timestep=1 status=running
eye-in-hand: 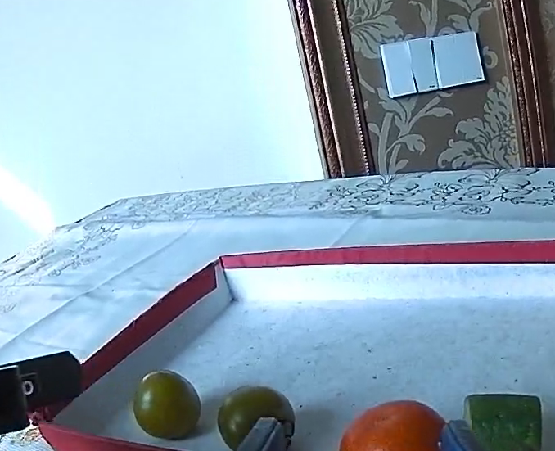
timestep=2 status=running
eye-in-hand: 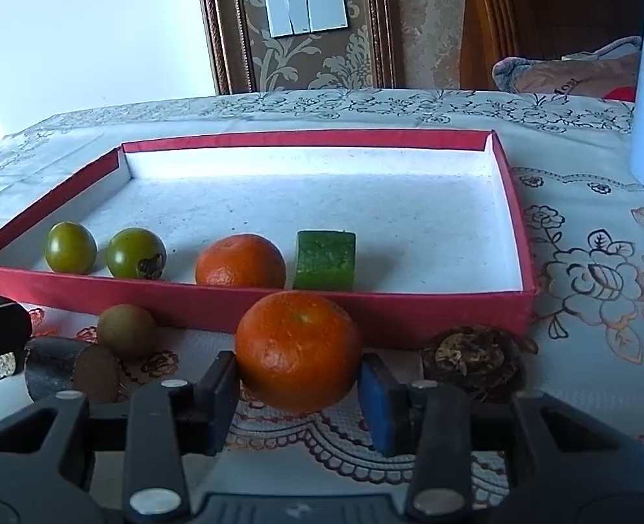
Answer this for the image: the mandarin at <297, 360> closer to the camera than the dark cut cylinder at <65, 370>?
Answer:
Yes
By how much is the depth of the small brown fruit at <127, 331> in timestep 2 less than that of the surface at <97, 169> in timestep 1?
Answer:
818 mm
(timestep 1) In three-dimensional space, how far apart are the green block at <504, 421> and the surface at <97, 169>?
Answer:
~926 mm
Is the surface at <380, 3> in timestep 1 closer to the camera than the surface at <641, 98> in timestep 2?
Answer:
No
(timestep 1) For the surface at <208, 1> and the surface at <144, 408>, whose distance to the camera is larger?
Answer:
The surface at <208, 1>
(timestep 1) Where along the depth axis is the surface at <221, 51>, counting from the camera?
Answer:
~980 mm
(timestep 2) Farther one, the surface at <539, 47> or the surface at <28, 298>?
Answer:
The surface at <539, 47>
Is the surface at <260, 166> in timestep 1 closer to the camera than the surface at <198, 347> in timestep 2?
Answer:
No
